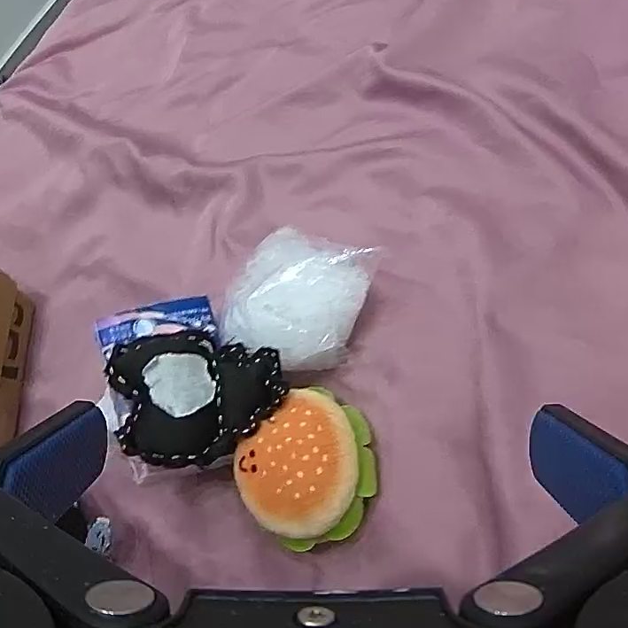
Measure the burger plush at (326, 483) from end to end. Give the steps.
Physical span ≈ 5.2 cm
Endpoints: (263, 421), (362, 519)
Span in pixels = √((362 - 263)² + (519 - 421)²) = 139 px
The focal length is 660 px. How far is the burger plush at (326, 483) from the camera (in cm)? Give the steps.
Distance from the camera = focal length · physical span / span in pixels = 660 · 5.2 / 139 = 24.7 cm
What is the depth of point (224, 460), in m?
0.26
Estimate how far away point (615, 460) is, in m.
0.09
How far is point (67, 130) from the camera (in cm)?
43.3
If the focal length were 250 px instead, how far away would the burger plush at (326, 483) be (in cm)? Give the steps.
Distance from the camera = focal length · physical span / span in pixels = 250 · 5.2 / 139 = 9.4 cm
